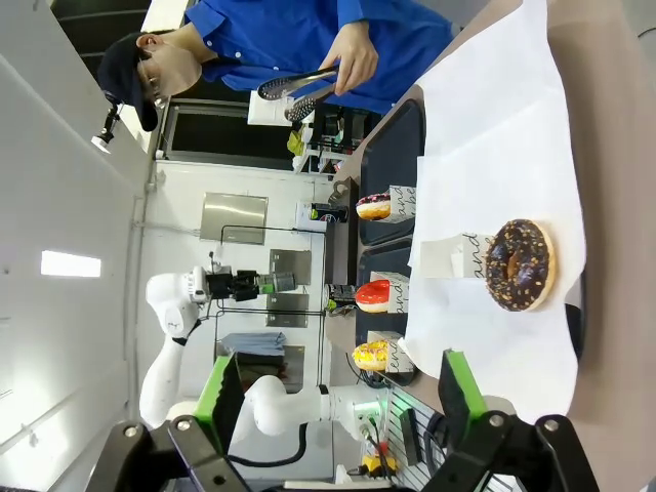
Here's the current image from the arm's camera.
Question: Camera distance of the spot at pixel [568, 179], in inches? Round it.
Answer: Roughly 11 inches.

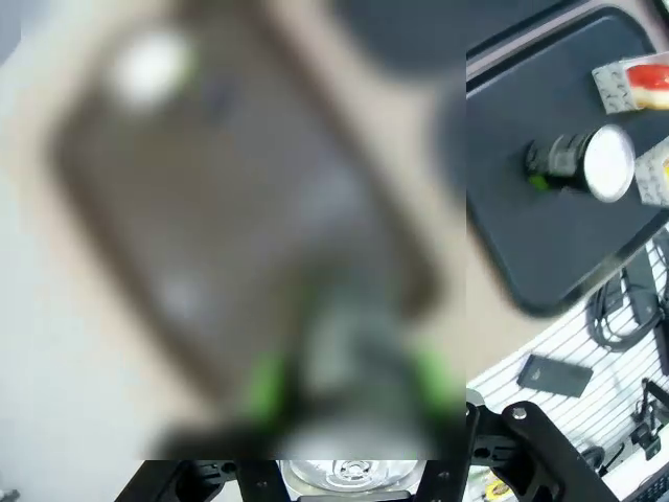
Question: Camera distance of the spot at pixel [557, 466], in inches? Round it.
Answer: Roughly 3 inches.

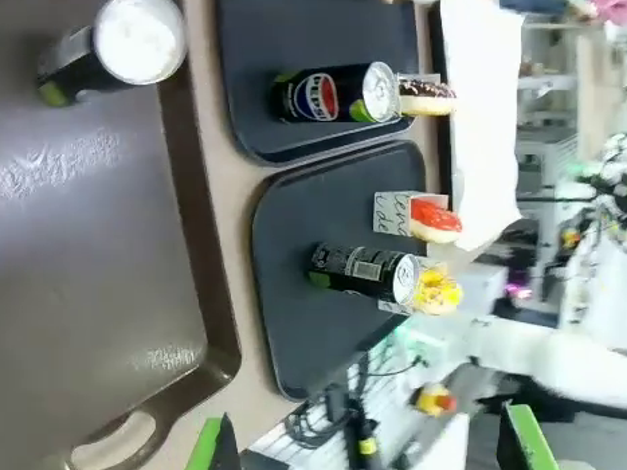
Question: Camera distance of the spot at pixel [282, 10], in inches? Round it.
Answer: Roughly 18 inches.

